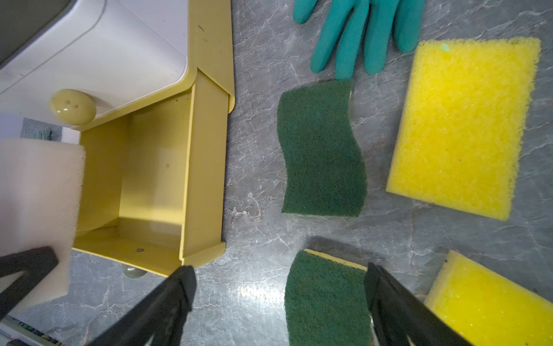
Q1. how should u move the fingers to reach the drawer @ [204, 167] (side, height, depth)
No need to be exact.
A1. Left by 7 centimetres / up by 0 centimetres / forward by 11 centimetres.

